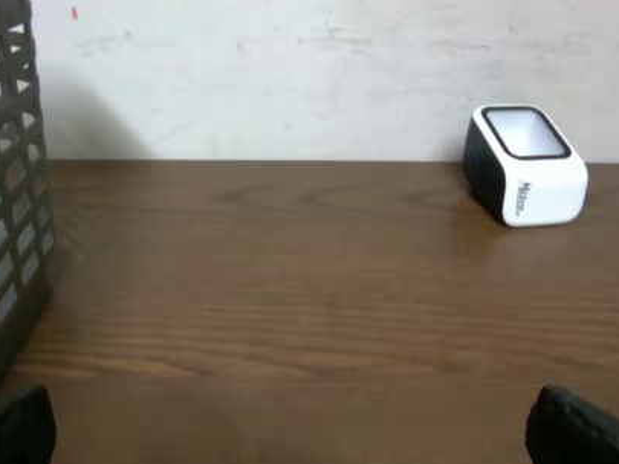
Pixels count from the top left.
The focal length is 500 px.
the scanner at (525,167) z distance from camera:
0.47 metres
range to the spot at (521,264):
0.44 metres
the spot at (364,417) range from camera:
0.29 metres
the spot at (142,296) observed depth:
0.37 metres
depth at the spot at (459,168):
0.61 metres
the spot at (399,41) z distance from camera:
0.55 metres
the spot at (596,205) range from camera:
0.54 metres
